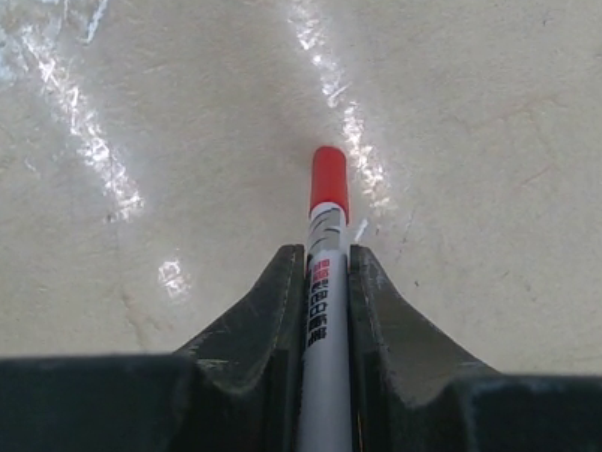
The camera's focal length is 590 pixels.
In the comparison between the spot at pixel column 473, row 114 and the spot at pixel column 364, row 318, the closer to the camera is the spot at pixel column 364, row 318.
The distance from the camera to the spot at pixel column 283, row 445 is 3.2 inches.
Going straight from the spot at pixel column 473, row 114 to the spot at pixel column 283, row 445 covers 6.0 inches.
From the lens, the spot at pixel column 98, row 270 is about 8.3 inches away.
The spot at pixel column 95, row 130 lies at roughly 7.6 inches from the camera.
